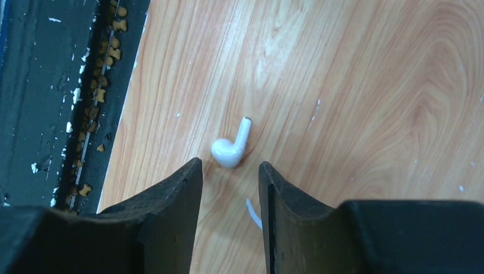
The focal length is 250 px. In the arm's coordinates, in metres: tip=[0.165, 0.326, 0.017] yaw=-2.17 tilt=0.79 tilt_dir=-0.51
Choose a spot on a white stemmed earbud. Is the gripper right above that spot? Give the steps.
White stemmed earbud: at (227, 150)
Going straight down, the gripper lands at: (230, 164)
Gap right in the picture ≈ -0.002 m
Gap up in the picture ≈ 0.008 m
Picture right, in the arm's axes = (cos(yaw), sin(yaw)) = (cos(-2.17), sin(-2.17)) = (-0.564, -0.826)
Picture up, in the arm's axes = (-sin(yaw), cos(yaw)) = (0.826, -0.564)
Move = gap right × picture right + gap up × picture up = -0.002 × (-0.564, -0.826) + 0.008 × (0.826, -0.564) = (0.008, -0.003) m
Goal = tip + move = (0.165, 0.326) + (0.008, -0.003) = (0.173, 0.323) m
Distance to move = √(0.008² + (-0.003)²) = 0.009 m
Lined up (within 0.02 m)? 0.009 < 0.02, so yes
